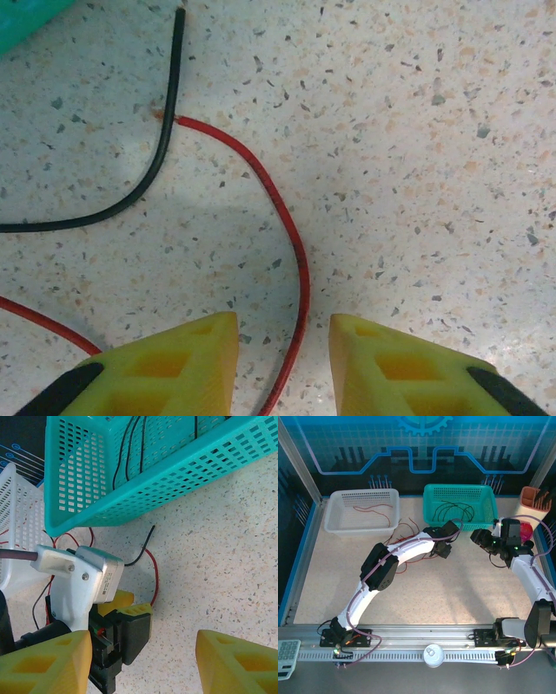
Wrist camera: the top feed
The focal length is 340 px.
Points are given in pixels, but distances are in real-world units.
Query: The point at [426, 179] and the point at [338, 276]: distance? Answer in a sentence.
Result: Between the point at [426, 179] and the point at [338, 276], the distance is 4.2 cm.
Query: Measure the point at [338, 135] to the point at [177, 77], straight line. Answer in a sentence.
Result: The actual distance between the point at [338, 135] and the point at [177, 77] is close to 5.7 cm.
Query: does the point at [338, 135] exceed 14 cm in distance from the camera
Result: No
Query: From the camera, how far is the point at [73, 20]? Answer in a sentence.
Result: The photo places the point at [73, 20] at a depth of 11.7 cm.
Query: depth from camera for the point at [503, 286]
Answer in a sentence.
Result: Looking through the camera, the point at [503, 286] is about 10.6 cm away.
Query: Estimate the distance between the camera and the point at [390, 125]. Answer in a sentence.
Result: The distance between the lens and the point at [390, 125] is 10.8 cm.
